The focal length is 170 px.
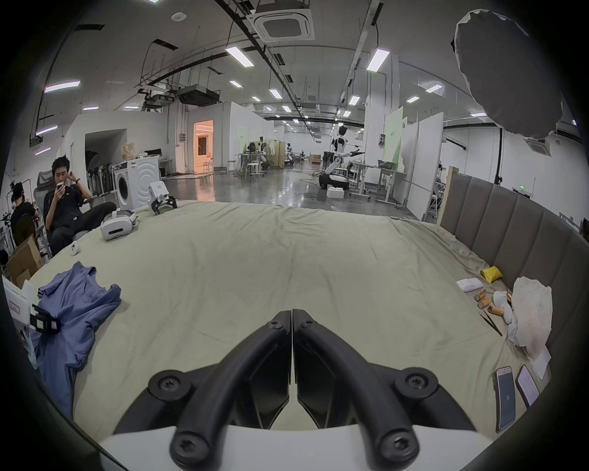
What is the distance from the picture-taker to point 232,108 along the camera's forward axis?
5261 mm

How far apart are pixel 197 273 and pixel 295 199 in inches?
111.88

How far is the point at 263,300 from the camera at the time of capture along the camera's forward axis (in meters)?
0.337

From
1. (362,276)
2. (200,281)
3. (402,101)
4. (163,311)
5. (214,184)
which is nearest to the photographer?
(163,311)

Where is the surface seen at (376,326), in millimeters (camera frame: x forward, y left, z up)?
(283, -158, -174)

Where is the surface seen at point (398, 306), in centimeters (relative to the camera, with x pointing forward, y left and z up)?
(32.7, -23.3, -15.7)

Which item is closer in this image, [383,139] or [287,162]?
[383,139]

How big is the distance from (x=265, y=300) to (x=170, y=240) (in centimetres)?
43.5

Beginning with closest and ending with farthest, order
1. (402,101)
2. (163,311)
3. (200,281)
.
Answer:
(163,311)
(200,281)
(402,101)

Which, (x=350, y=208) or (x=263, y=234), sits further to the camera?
(x=350, y=208)

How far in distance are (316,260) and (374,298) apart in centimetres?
19.3

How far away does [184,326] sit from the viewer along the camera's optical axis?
0.813ft

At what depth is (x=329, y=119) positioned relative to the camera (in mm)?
5857

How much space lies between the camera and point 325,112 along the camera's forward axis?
233.10 inches

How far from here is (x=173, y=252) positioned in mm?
453

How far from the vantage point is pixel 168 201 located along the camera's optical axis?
32.44 inches

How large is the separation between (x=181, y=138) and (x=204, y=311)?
8046 millimetres

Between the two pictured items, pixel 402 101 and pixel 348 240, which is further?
pixel 402 101

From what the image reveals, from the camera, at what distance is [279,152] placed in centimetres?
624.4

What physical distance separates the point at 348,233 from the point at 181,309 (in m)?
0.600

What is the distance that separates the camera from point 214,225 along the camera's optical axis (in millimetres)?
648

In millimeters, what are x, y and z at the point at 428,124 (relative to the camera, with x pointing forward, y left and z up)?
(1869, -2147, 1796)

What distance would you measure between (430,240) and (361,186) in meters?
3.208
